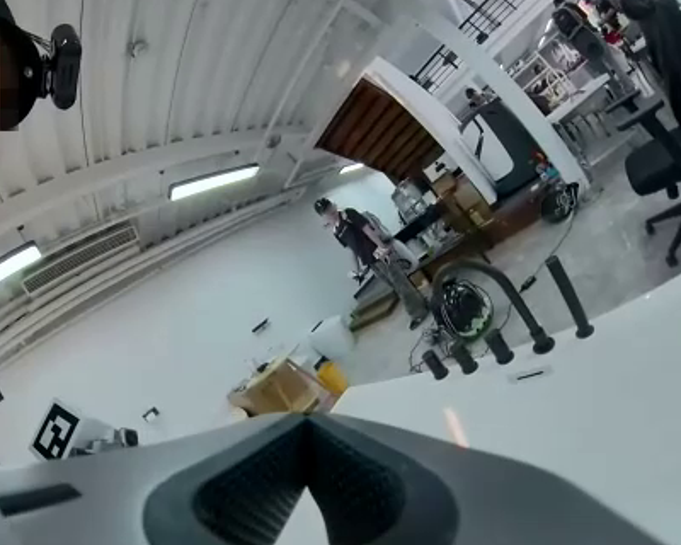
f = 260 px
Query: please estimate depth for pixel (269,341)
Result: 327.3 centimeters
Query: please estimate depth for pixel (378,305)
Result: 380.7 centimeters
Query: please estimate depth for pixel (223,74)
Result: 169.4 centimeters
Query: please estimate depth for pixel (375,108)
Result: 343.4 centimeters
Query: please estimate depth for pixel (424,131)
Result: 402.4 centimeters
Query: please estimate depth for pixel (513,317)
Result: 152.7 centimeters
